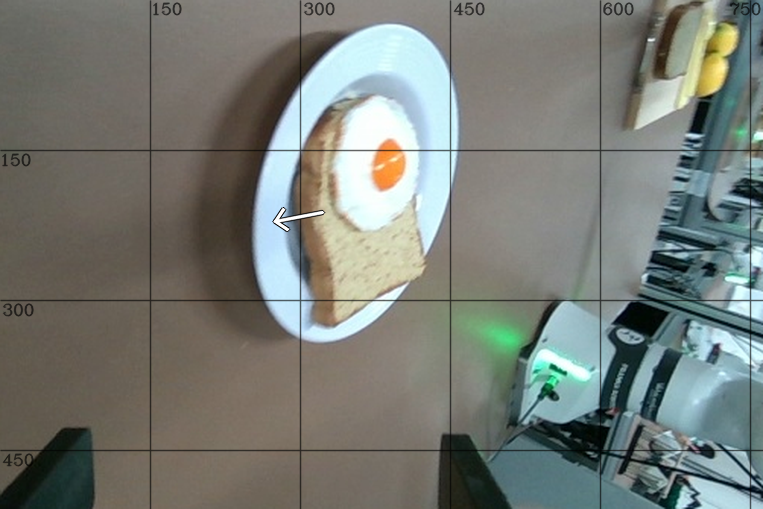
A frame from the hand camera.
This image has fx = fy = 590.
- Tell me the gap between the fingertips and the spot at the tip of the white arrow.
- around 20.2 centimetres
